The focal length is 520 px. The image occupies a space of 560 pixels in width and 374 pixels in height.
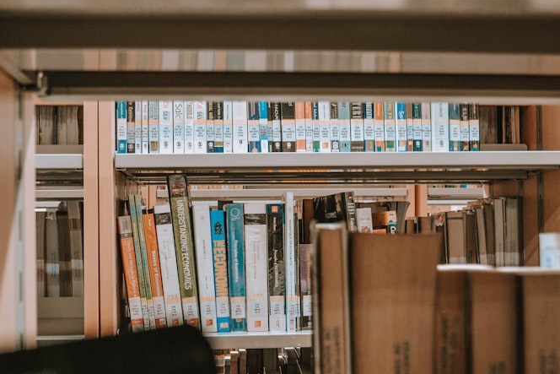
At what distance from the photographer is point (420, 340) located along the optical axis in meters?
0.50

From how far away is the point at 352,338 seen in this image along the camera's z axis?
19.6 inches

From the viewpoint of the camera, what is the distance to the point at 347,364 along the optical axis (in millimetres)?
491

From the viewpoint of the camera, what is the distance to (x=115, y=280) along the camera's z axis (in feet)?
4.43

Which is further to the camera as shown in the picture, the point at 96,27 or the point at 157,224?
the point at 157,224

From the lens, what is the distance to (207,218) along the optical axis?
4.65 feet

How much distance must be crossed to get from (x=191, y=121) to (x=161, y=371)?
119 cm

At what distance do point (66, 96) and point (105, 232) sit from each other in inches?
29.0

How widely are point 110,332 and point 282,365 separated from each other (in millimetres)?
644

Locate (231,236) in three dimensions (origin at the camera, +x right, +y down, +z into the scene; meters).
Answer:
(-0.13, 0.14, 1.43)

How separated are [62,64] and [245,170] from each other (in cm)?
97

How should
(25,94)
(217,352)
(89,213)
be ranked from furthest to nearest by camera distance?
(217,352) > (89,213) > (25,94)

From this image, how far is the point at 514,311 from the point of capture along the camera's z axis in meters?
0.51

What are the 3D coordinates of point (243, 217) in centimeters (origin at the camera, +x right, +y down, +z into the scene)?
(-10, 8, 144)

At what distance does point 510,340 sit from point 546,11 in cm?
30

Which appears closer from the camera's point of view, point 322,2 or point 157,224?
point 322,2

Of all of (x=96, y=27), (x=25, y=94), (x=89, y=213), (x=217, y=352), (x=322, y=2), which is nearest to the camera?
(x=322, y=2)

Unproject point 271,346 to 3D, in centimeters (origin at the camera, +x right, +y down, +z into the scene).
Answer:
(-2, 43, 137)

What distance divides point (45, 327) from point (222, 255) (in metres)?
0.65

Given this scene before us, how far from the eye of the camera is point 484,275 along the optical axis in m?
0.51

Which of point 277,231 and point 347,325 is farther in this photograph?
point 277,231

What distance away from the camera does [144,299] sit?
55.2 inches

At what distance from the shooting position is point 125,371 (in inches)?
14.6
